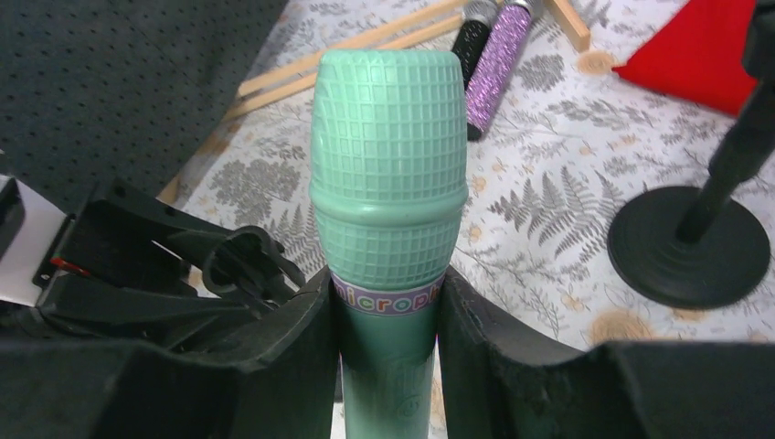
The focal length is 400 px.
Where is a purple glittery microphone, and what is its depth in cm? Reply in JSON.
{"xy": [499, 77], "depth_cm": 45.0}
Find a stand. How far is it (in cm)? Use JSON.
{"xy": [687, 238], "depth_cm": 30.7}
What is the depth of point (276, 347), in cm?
7.3
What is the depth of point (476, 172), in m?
0.432
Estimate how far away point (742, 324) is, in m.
0.290
